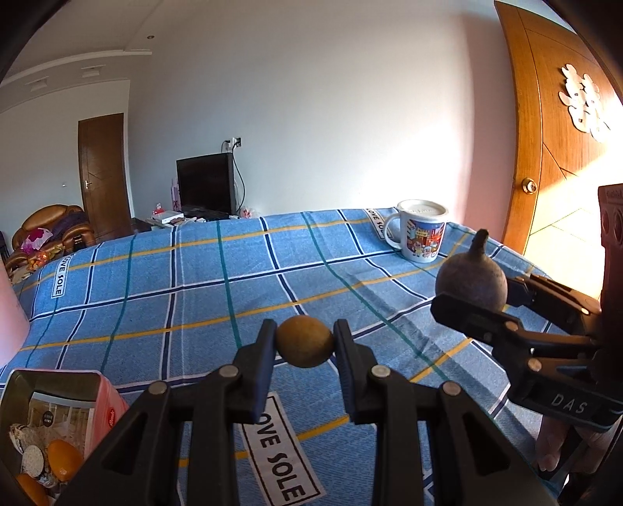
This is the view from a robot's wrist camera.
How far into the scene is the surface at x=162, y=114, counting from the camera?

about 197.1 centimeters

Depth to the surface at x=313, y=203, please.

about 135.8 centimeters

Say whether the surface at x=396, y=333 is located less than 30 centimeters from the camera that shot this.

yes

